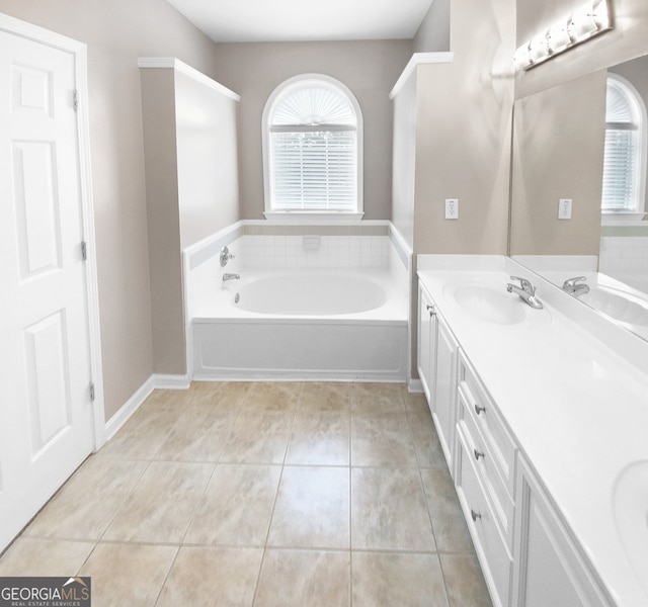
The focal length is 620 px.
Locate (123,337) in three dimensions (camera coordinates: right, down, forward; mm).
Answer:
(-1116, 188, 3459)

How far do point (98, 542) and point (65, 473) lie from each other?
1.80ft

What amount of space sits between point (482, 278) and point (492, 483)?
1.81 meters

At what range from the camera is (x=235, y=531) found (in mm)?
2434

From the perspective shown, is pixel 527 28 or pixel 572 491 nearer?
pixel 572 491

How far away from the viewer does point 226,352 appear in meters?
4.10

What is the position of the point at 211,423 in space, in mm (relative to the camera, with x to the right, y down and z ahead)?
(-627, 667, 3463)

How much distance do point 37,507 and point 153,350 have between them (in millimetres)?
1508

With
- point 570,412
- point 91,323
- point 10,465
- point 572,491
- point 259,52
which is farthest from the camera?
point 259,52

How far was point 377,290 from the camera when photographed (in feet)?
16.4

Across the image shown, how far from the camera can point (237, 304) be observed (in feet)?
15.6

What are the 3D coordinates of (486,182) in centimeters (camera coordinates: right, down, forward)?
(94, -70, 362)

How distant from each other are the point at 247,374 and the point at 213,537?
5.81 ft

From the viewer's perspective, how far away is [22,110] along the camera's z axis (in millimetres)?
2373

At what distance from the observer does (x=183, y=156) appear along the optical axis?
12.6ft

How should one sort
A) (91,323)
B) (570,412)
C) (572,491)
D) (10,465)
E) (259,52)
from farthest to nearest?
1. (259,52)
2. (91,323)
3. (10,465)
4. (570,412)
5. (572,491)

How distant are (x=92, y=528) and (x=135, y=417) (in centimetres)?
112

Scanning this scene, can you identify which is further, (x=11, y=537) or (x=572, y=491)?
(x=11, y=537)

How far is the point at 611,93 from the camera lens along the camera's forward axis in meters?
2.20

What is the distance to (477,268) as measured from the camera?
371cm

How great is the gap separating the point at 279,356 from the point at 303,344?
0.17 metres

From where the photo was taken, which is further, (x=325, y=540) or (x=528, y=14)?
(x=528, y=14)

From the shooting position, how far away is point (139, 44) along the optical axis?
11.7 feet
